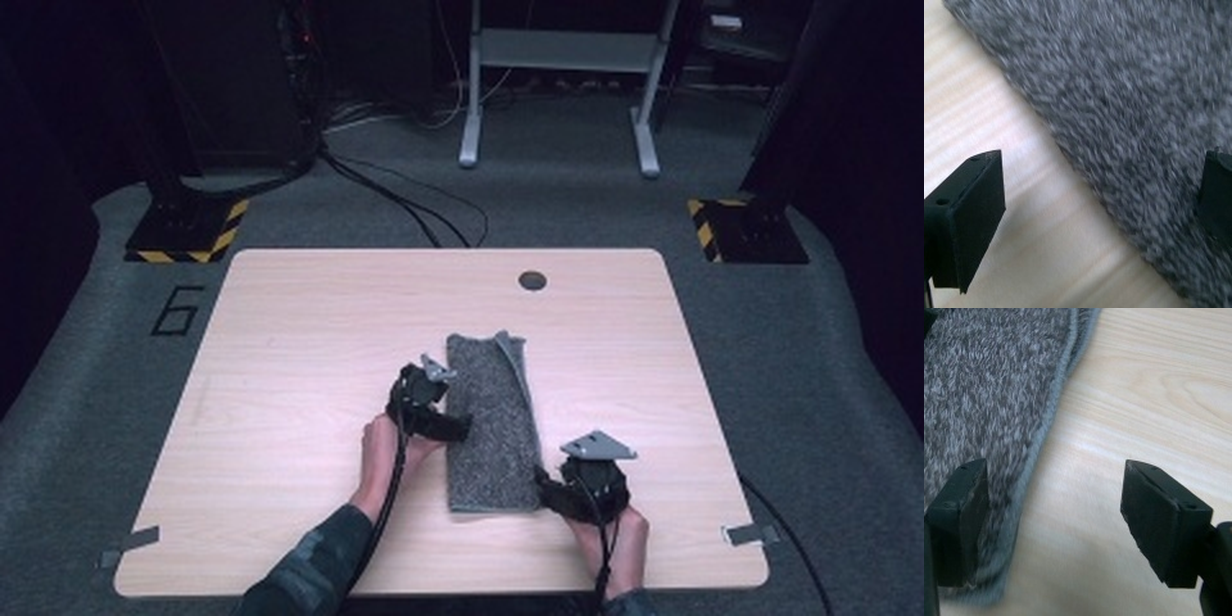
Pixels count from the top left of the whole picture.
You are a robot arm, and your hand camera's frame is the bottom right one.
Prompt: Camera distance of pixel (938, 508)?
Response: 0.063 m

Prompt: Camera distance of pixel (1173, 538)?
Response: 0.074 m

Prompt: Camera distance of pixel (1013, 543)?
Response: 0.117 m

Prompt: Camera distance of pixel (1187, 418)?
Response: 0.167 m

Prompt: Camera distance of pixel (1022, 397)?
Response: 0.149 m

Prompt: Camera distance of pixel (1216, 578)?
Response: 0.069 m

